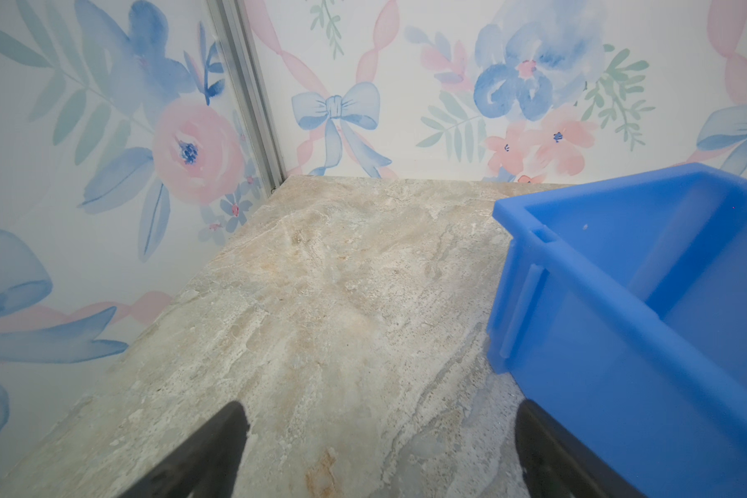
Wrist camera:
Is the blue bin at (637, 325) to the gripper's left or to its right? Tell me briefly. The blue bin lies to the gripper's right.
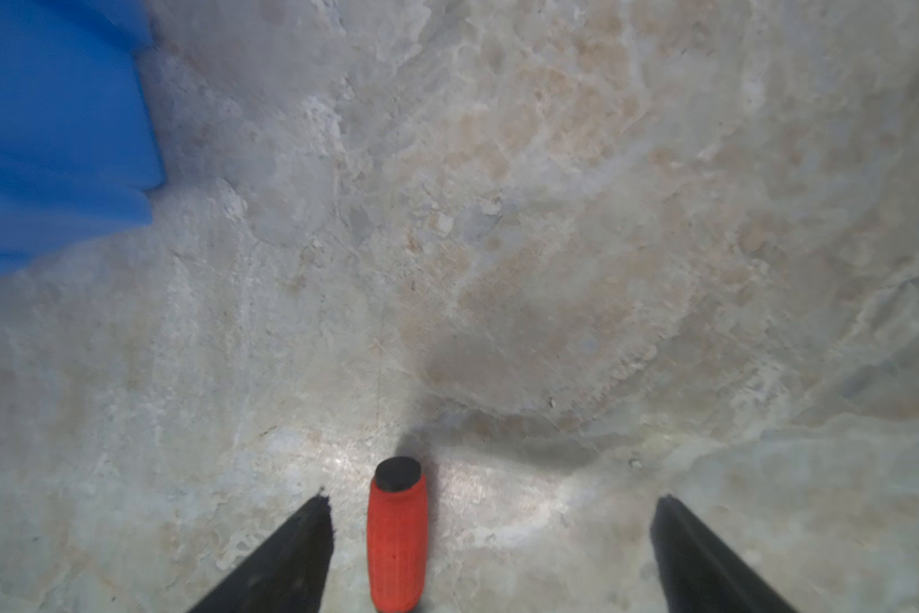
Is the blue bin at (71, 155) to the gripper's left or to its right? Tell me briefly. The blue bin lies to the gripper's left.
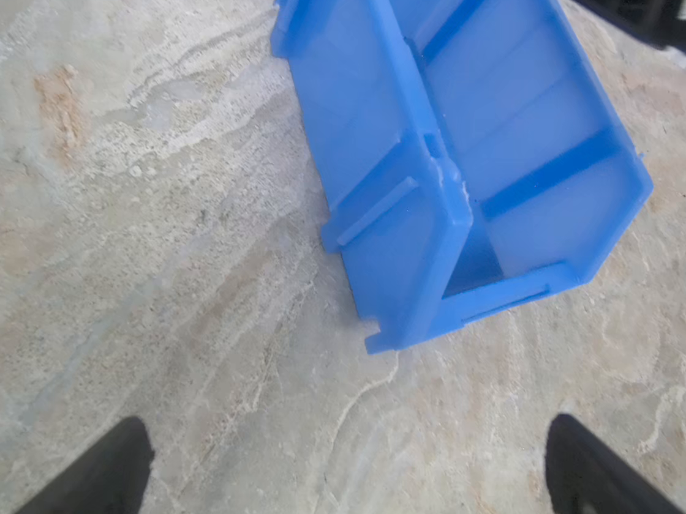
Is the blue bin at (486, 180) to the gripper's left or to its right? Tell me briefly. The blue bin lies to the gripper's right.
